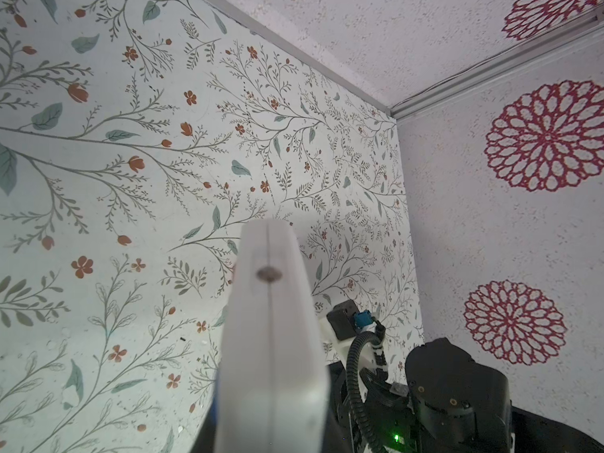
1. Say which is nearer to the lens: the surface at [391, 68] or the surface at [48, 203]. Tell me briefly.
the surface at [48, 203]
2. what is the distance from camera to the surface at [549, 221] minus the distance to the surface at [128, 29]
Tell me briefly.
About 0.356 meters further away.
3. In this picture, how far from the camera is the surface at [189, 9]? Tell me briefly.
0.331 meters from the camera.
4. How much farther from the viewer is the surface at [205, 300] than the surface at [146, 373]? Tell me briefly.
0.054 meters more distance.
5. how far apart the surface at [189, 9] and the surface at [391, 68]
Tell me briefly.
Roughly 0.477 meters in a straight line.
